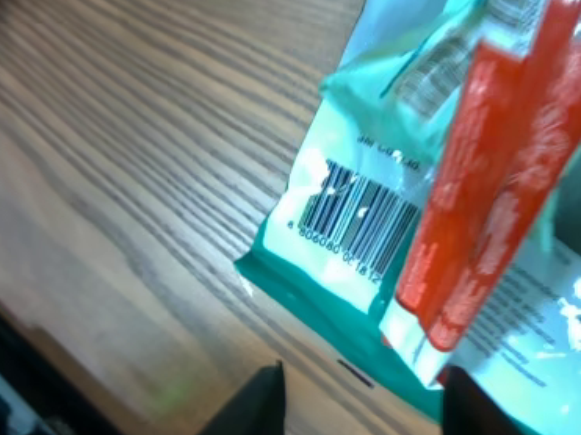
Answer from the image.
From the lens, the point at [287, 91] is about 198 millimeters away.
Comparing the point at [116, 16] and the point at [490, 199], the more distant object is the point at [116, 16].
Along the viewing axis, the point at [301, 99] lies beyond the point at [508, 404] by 40 millimeters.
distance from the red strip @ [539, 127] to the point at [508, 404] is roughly 100 millimeters
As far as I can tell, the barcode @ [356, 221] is 174 millimeters from the camera.
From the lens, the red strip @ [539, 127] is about 95 millimeters away.
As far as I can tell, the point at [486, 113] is 104 millimeters from the camera.
